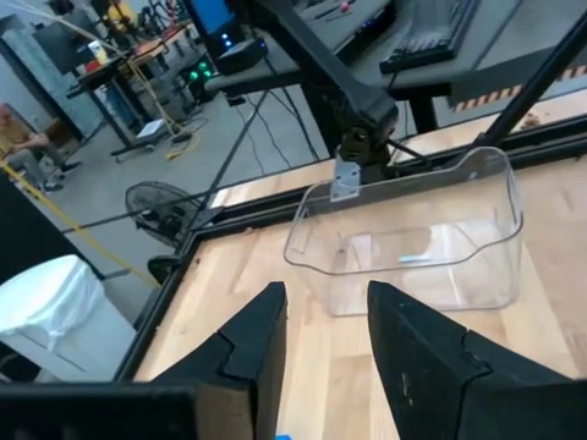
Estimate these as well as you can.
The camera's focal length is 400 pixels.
From the camera's point of view, is point 225,247 or point 143,257 farther away?
Options: point 225,247 | point 143,257
point 143,257
What depth would a depth sensor at the camera report for point 121,386?
Options: 0.02 m | 0.04 m
0.04 m
Going by depth from the camera, is point 226,224 the nearer one relative to point 70,271?
Options: No | Yes
Yes
Could you tell me how far apart point 451,403 and point 70,271 really are?
Options: 1.16 m | 1.73 m
1.73 m
